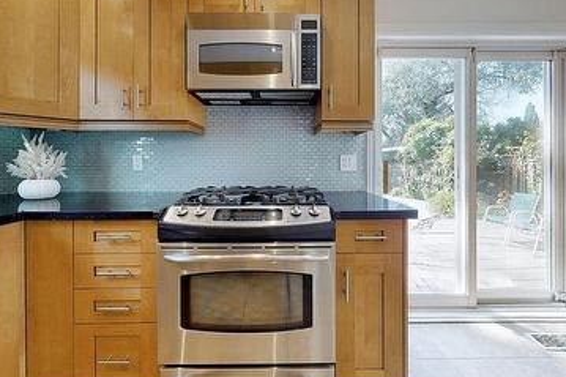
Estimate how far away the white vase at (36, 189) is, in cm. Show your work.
Opposite edges: (17, 190), (61, 188)
Actual size ≈ 23.3 cm
Size in pixels = √((61 - 17)² + (190 - 188)²) = 44 px
Focal length ≈ 430 px
Distance from the camera = focal length · actual size / size in pixels = 430 · 23.3 / 44 = 227.7 cm
